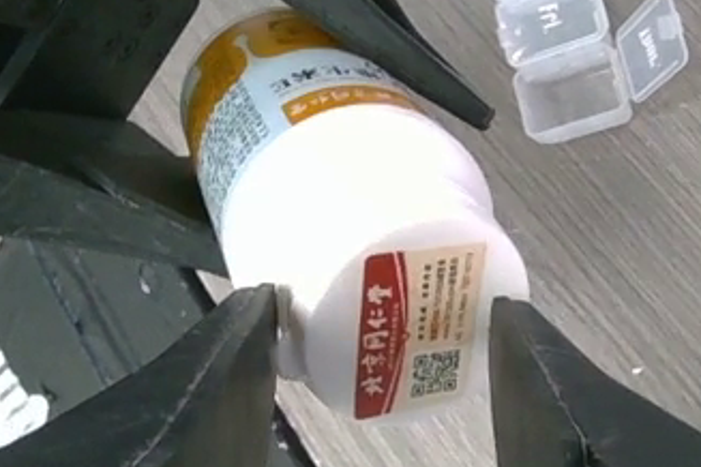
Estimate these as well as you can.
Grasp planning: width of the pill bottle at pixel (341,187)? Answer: 1.9 inches.
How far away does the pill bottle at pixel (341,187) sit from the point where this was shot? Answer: 6.2 inches.
